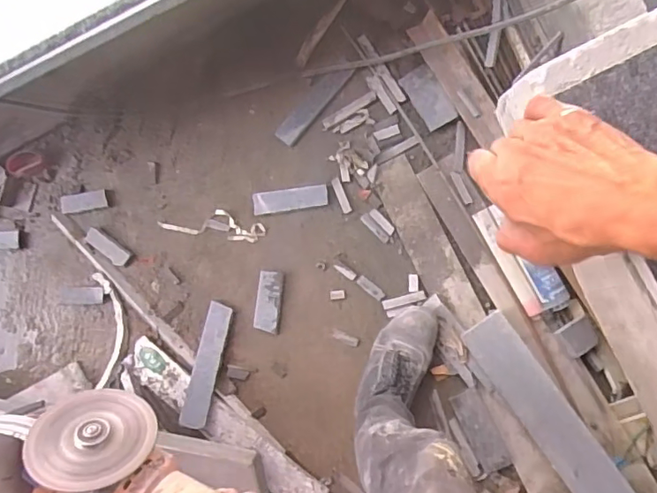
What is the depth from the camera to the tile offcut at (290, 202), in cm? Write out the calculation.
Edge pixels: (253, 205), (328, 194)
True size across the line of sight: about 17.2 cm
Apparent size = sqrt((328 - 253)^2 + (205 - 194)^2) = 76 px
Focal length: about 540 px
Depth = focal length * true size / apparent size = 540 * 17.2 / 76 = 122.2 cm
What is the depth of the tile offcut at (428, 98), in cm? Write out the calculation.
Edge pixels: (411, 70), (445, 125)
True size across the line of sight: about 14.1 cm
Apparent size = sqrt((445 - 411)^2 + (125 - 70)^2) = 65 px
Depth = focal length * true size / apparent size = 540 * 14.1 / 65 = 117.1 cm
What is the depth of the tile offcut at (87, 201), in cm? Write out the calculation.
Edge pixels: (60, 206), (107, 198)
True size across the line of sight: about 11.3 cm
Apparent size = sqrt((107 - 60)^2 + (206 - 198)^2) = 48 px
Depth = focal length * true size / apparent size = 540 * 11.3 / 48 = 127.1 cm
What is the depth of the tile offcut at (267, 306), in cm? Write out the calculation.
Edge pixels: (273, 271), (265, 332)
True size across the line of sight: about 13.8 cm
Apparent size = sqrt((273 - 265)^2 + (332 - 271)^2) = 62 px
Depth = focal length * true size / apparent size = 540 * 13.8 / 62 = 120.2 cm
